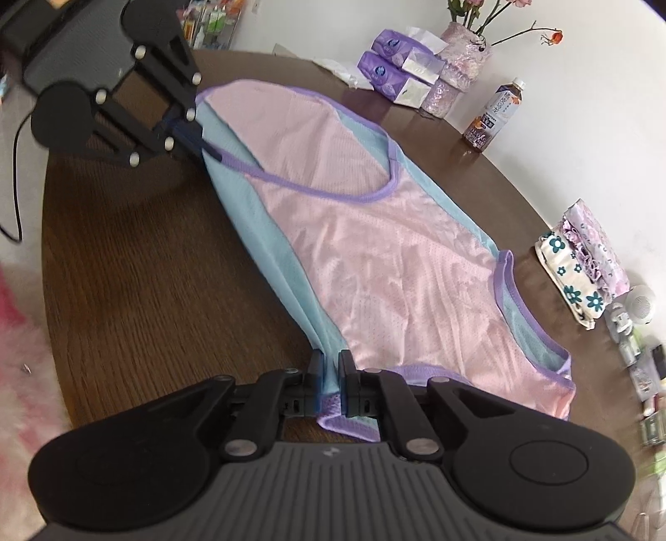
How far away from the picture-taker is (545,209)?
58.1 cm

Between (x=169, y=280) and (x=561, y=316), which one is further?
(x=561, y=316)

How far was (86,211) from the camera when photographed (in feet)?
0.526

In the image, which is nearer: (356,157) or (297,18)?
(356,157)

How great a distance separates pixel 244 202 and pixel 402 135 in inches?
13.68

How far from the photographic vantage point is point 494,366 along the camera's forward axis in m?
0.226

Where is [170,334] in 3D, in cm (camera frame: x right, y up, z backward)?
(-8.7, -2.8, -14.8)

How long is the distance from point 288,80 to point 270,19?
1196mm

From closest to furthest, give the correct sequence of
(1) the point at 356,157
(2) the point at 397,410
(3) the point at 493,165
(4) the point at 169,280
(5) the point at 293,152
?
(2) the point at 397,410 < (4) the point at 169,280 < (5) the point at 293,152 < (1) the point at 356,157 < (3) the point at 493,165

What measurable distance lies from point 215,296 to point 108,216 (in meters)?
0.100

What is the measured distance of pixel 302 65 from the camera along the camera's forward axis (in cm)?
49.9

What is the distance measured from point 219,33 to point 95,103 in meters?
1.844

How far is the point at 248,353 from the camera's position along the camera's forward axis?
0.161 meters

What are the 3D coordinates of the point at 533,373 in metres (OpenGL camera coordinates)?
(0.185, -0.085, -0.236)

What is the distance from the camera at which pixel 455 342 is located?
0.225m

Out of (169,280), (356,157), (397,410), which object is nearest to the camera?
(397,410)

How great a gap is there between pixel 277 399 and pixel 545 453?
2.67 inches

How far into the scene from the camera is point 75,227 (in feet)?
0.496

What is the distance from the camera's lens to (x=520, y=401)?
8.49 inches

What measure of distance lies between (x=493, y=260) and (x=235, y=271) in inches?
11.00

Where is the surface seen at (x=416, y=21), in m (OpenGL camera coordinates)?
(0.242, 0.755, -0.638)

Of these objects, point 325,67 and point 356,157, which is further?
point 325,67

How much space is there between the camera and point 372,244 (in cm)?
25.1
